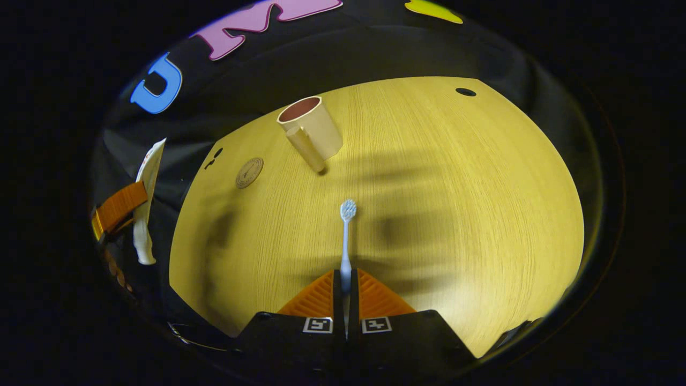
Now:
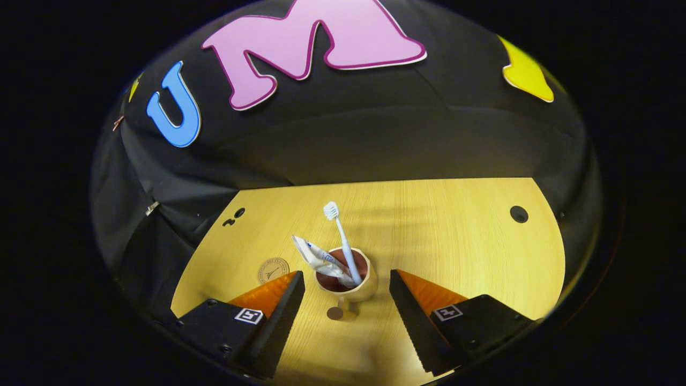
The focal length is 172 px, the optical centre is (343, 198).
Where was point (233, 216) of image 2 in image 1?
[213, 157]
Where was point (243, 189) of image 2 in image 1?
[219, 138]
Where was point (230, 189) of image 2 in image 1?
[207, 142]
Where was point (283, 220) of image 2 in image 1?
[256, 138]
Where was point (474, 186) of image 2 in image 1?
[415, 82]
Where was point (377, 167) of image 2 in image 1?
[326, 77]
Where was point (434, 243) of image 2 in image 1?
[384, 112]
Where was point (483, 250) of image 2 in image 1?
[432, 111]
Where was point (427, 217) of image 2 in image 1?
[375, 101]
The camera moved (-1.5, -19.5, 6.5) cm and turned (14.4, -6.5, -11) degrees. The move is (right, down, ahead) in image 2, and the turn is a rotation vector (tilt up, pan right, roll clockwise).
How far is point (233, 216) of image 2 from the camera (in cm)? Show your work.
In image 1: (213, 157)
Lens distortion: too large to triangulate
Estimated depth: about 53.8 cm
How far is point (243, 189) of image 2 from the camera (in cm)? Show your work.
In image 1: (219, 138)
Lens distortion: too large to triangulate
Estimated depth: about 63.7 cm
